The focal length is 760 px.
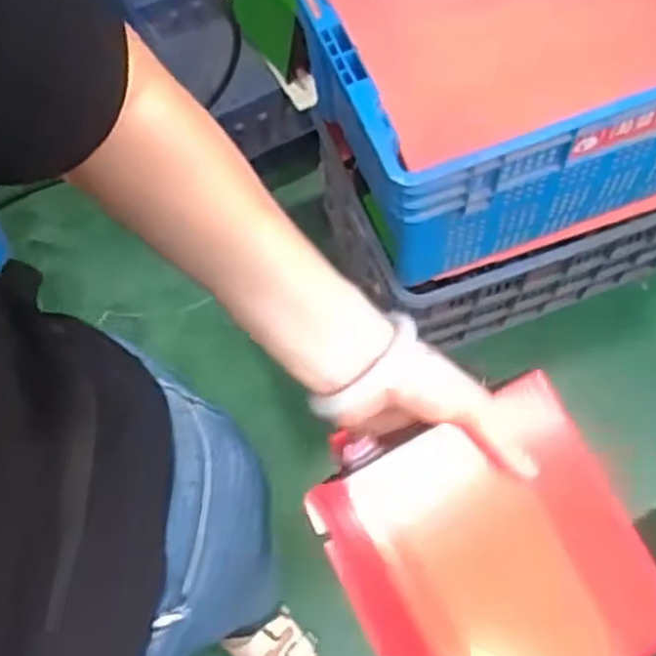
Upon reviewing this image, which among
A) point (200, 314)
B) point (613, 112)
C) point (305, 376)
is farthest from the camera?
point (200, 314)

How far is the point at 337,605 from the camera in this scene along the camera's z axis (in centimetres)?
121.0

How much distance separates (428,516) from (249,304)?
0.575 ft

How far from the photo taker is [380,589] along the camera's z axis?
1.525 ft

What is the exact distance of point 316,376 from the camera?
41.7cm

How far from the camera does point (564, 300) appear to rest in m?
1.302

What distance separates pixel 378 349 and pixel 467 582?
0.152m

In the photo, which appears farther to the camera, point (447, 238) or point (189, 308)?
point (189, 308)

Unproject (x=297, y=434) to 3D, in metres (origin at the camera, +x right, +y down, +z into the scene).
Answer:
(-0.049, 0.173, 1.254)

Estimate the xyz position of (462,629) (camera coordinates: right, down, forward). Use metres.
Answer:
(0.077, 0.172, 0.446)

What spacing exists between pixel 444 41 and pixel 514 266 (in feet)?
1.128

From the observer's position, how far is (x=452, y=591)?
1.490ft

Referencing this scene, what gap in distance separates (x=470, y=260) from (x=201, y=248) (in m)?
0.721

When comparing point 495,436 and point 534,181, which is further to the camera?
point 534,181

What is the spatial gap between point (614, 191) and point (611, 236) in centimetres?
13.1

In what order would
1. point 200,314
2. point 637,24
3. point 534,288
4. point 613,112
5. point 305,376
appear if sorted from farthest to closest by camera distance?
point 200,314 > point 534,288 > point 637,24 > point 613,112 > point 305,376

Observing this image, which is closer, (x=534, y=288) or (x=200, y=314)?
(x=534, y=288)

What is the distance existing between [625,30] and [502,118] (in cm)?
20.3

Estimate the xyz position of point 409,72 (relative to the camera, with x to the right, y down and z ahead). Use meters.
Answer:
(0.119, -0.372, 1.092)

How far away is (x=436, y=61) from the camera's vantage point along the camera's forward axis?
108.8cm

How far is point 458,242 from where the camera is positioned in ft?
3.292

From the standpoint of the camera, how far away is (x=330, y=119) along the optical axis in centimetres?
118.2

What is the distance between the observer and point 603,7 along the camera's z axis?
40.77 inches
